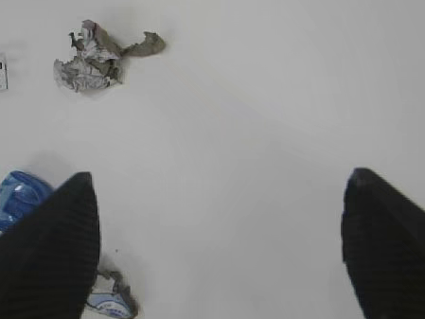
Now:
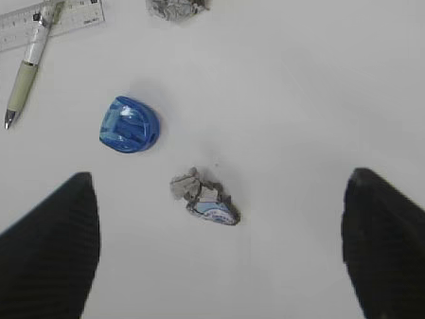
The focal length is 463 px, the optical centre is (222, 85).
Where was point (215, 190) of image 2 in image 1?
[112, 280]
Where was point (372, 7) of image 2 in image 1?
[281, 90]
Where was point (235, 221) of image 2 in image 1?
[131, 314]
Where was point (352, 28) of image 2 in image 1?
[262, 110]
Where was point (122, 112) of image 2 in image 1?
[16, 188]
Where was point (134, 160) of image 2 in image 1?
hidden
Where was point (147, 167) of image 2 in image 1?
hidden
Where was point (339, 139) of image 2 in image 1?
[246, 223]
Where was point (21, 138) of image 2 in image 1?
out of view
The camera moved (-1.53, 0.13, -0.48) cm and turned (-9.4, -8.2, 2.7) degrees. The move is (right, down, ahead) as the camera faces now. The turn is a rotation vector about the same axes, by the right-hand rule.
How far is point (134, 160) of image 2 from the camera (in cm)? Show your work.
Same point in image 1: hidden, so can't triangulate
Depth by eye: about 34.5 cm
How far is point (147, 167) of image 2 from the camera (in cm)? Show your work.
Same point in image 1: hidden, so can't triangulate
Depth by eye: about 34.2 cm
